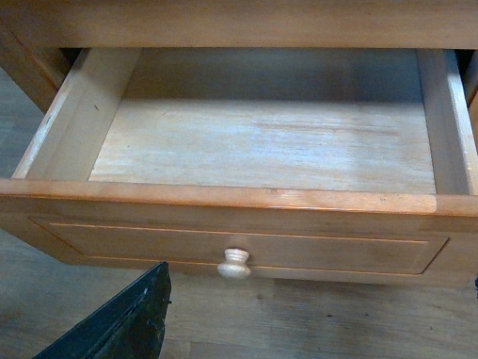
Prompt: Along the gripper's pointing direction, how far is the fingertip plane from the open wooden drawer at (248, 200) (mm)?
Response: 112

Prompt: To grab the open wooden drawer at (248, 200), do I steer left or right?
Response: left

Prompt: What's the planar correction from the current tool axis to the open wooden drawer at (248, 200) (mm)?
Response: 31 to the left and 48 down

